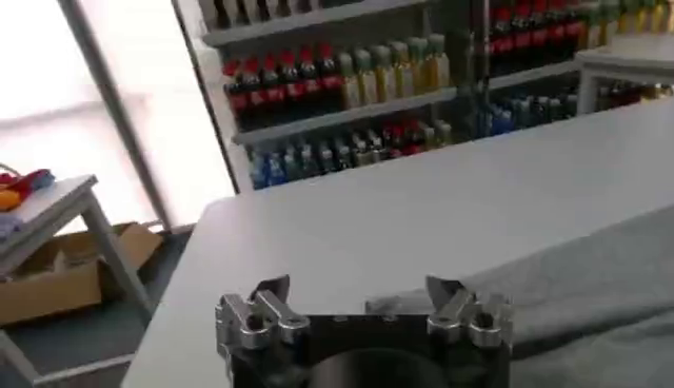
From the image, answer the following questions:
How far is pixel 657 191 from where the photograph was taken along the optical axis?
40.8 centimetres

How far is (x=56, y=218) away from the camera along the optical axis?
0.819 m

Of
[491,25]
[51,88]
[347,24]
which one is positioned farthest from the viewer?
[51,88]

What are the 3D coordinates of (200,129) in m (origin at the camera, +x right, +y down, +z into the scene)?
(-0.742, -0.374, 1.871)

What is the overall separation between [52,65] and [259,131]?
4.020ft

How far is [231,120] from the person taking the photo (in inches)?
53.04

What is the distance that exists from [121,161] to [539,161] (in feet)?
6.735

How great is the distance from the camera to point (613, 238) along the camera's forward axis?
35.1cm

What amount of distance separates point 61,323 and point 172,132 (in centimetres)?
106.9

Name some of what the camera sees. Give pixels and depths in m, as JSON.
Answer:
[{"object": "grey shirt", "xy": [591, 285], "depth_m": 0.302}]

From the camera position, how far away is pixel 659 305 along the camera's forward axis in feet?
0.894

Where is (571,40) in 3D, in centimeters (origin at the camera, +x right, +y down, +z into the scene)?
(92.4, -62.5, 136.5)

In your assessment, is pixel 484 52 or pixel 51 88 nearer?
pixel 484 52

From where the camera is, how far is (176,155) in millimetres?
1916

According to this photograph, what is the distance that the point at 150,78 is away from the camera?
1.746 meters

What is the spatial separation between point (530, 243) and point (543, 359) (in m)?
0.151

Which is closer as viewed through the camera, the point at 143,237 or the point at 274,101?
the point at 274,101

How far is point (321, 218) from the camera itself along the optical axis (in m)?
0.504
